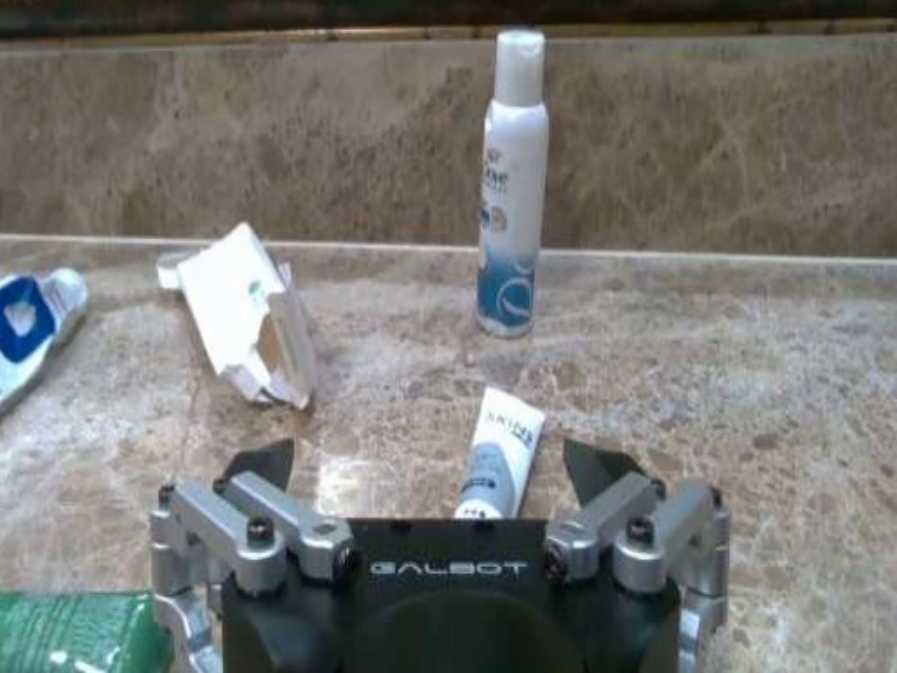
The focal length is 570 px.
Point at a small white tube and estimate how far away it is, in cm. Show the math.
Location: (504, 452)
Opposite edges: (470, 451), (531, 467)
Size in pixels = √((531 − 470)² + (467 − 451)²) = 63 px
Physical size ≈ 3.0 cm
Depth = focal length × physical size / size in pixels = 570 × 3.0 / 63 = 27.1 cm
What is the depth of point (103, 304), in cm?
42.1
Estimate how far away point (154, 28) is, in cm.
44.5
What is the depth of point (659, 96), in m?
0.398
